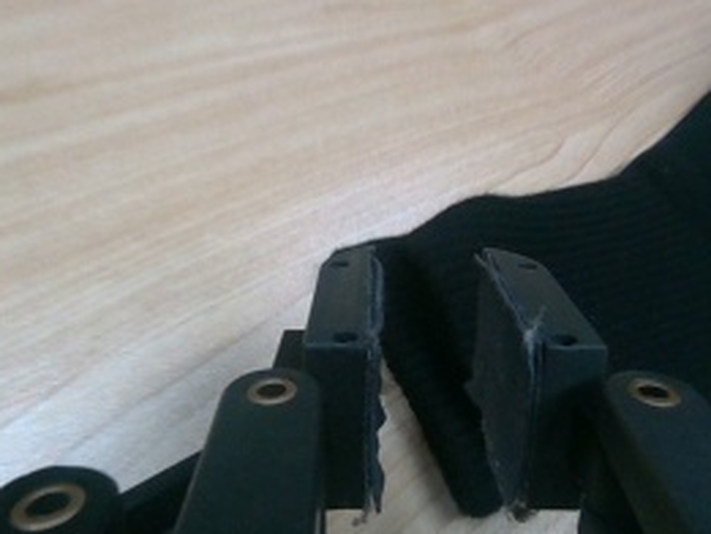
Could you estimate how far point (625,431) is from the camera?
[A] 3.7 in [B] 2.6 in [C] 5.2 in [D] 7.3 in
[B] 2.6 in
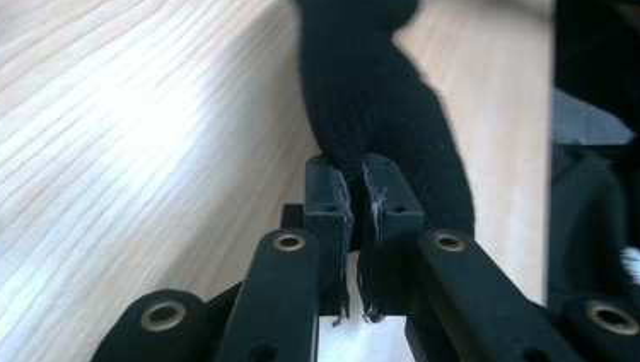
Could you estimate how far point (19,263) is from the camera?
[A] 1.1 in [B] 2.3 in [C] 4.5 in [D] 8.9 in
[C] 4.5 in
